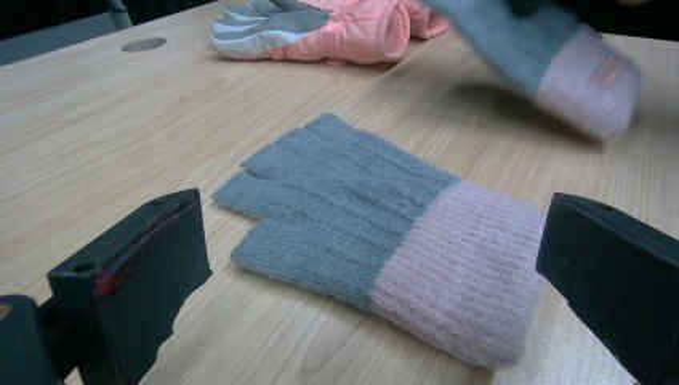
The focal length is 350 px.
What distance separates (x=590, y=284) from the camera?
0.076m

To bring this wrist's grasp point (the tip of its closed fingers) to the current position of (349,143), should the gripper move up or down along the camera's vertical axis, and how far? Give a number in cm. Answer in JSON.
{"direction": "up", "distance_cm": 3.7}

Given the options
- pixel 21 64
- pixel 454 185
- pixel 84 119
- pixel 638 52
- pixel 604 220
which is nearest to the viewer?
pixel 604 220

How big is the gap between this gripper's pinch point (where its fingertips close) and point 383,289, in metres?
0.034

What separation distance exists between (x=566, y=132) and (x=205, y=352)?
0.785 feet

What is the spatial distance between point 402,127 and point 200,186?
0.444ft

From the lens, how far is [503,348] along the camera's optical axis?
0.371ft

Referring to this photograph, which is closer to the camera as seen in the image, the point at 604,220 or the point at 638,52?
the point at 604,220

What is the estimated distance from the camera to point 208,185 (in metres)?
0.202

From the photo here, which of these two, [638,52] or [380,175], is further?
[638,52]

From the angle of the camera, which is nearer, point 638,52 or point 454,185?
point 454,185

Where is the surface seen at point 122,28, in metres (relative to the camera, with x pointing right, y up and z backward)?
(-0.897, 0.680, -1.424)

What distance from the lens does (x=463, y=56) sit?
1.073ft

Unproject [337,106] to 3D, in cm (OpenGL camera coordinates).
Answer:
(-0.2, 6.6, -26.5)

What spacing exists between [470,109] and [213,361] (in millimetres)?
225

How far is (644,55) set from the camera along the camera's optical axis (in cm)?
31.1

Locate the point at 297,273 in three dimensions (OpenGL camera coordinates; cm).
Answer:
(-1.8, -3.3, -14.4)

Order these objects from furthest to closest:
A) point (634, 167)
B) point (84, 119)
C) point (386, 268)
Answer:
point (84, 119) → point (634, 167) → point (386, 268)

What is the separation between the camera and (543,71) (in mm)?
207

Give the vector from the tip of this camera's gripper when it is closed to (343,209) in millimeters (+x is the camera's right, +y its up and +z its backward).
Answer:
(-8, 0, -52)

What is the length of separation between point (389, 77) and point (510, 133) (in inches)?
4.62

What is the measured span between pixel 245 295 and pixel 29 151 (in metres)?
0.214

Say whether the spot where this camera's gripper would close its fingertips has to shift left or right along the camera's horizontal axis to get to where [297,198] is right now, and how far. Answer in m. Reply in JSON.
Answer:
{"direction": "left", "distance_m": 0.031}

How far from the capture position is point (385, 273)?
134mm

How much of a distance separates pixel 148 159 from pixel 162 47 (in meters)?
0.238

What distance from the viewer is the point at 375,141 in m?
0.205

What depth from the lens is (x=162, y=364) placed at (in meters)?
0.125
